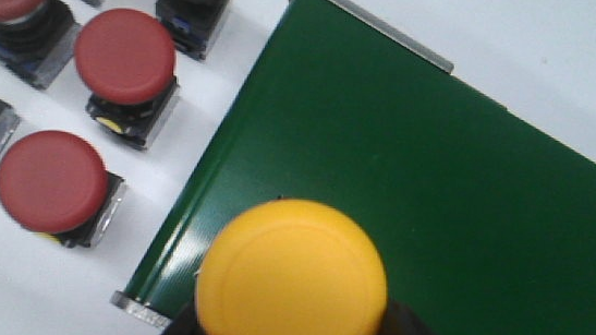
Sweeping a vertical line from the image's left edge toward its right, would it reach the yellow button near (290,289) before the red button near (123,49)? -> No
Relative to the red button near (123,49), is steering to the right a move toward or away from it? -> Away from
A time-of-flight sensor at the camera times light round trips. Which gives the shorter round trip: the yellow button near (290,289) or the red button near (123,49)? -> The yellow button
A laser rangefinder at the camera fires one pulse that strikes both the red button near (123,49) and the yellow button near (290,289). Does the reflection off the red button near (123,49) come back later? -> Yes
